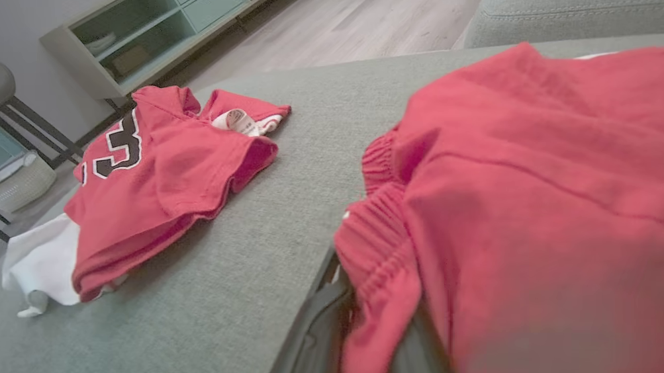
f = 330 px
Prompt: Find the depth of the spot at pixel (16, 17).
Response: about 1625 millimeters

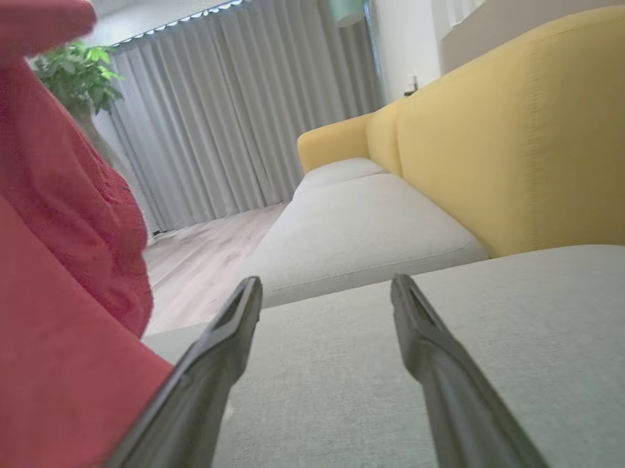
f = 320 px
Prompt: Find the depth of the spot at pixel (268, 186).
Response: about 3761 millimeters

